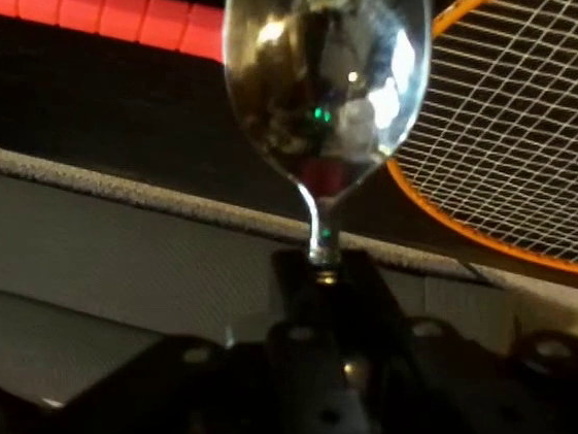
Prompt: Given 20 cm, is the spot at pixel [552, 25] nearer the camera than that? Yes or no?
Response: no

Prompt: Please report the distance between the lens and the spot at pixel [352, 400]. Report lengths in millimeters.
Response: Approximately 103 mm.

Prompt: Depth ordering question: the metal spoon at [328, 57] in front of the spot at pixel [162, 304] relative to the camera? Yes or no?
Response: yes

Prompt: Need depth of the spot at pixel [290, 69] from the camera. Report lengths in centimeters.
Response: Somewhere near 16 cm.

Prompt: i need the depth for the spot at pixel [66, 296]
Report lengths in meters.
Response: Estimated at 1.18 m.

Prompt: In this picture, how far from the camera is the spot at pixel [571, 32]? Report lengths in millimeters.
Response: Depth: 313 mm.

